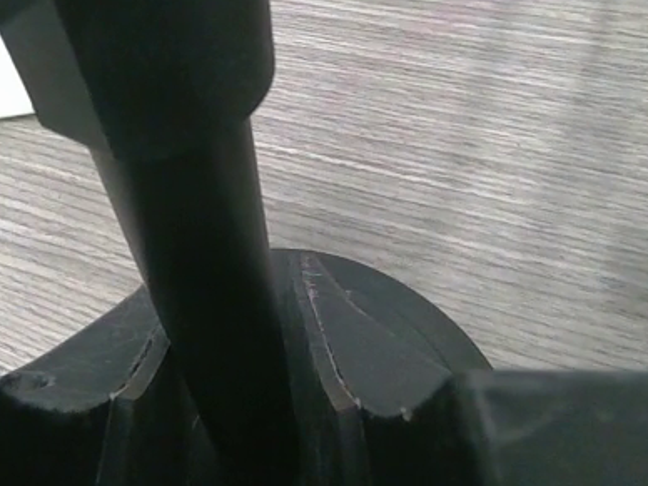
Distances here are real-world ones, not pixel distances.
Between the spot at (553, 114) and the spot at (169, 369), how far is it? Looks like 6.0 inches.
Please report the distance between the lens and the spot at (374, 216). It's roughly 7.5 inches from the lens.
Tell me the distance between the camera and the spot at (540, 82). I'd estimate 8.2 inches.
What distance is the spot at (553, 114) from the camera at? It's 7.9 inches away.
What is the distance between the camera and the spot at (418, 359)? The spot at (418, 359) sits about 3.5 inches away.
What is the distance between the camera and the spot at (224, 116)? It's 2.5 inches away.
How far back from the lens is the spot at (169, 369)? Maybe 3.7 inches.
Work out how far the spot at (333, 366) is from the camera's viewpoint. 3.4 inches from the camera.
